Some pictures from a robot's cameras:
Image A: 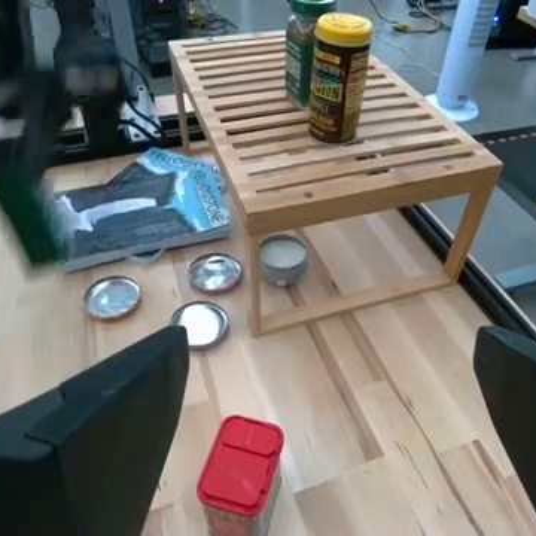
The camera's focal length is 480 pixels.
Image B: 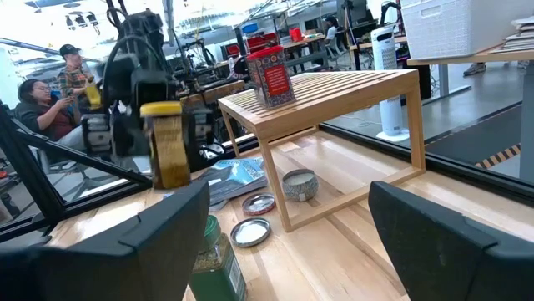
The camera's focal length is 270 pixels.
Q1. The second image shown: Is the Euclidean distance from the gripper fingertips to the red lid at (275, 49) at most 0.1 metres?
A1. No

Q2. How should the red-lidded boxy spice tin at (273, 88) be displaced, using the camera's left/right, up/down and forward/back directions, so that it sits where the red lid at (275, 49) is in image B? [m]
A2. 0.003 metres to the right, 0.050 metres up and 0.014 metres back

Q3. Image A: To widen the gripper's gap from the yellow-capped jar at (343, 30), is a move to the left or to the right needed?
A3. Left

